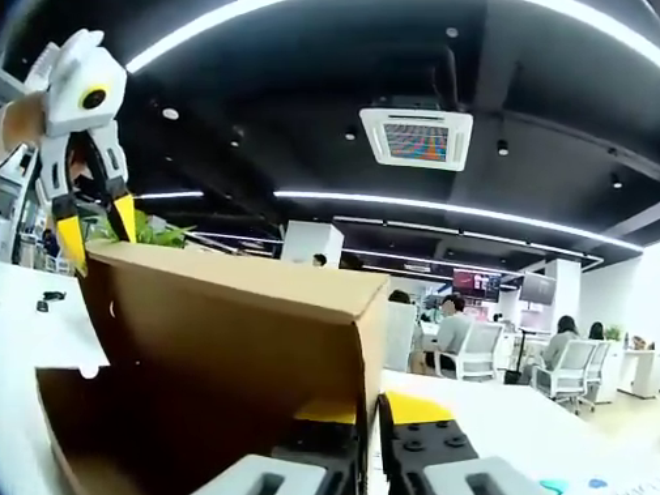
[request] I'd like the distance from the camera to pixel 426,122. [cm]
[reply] Approximately 204.1 centimeters.
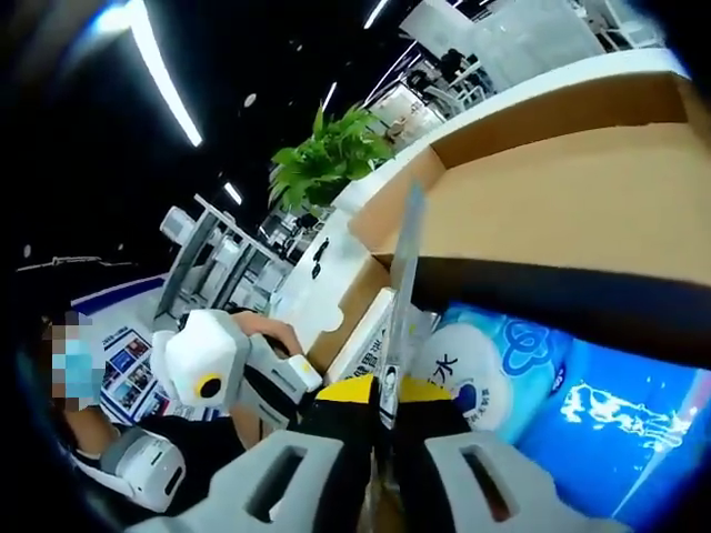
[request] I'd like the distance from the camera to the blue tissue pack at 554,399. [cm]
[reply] Approximately 6.5 centimeters.
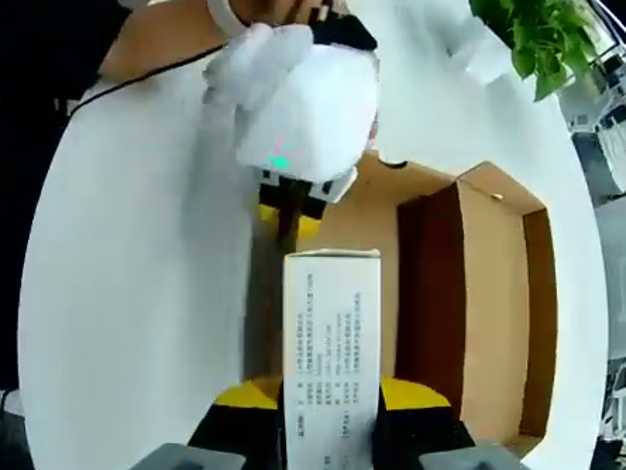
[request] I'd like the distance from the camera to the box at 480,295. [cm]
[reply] Approximately 24.9 centimeters.
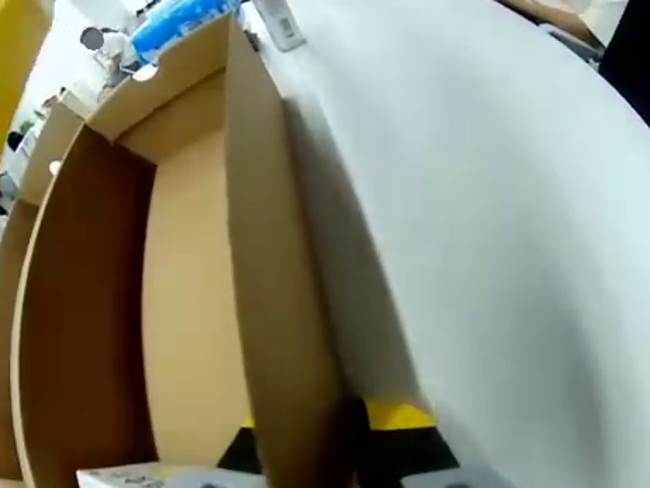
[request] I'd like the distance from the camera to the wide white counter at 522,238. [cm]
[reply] Approximately 12.4 centimeters.
